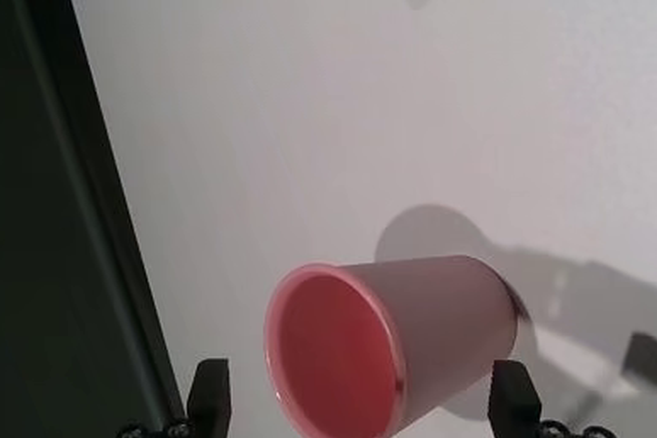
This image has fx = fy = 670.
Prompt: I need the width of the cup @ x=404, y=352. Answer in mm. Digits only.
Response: 58

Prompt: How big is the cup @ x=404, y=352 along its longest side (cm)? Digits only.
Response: 9.4

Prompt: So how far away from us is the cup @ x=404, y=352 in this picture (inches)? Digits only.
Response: 8.1

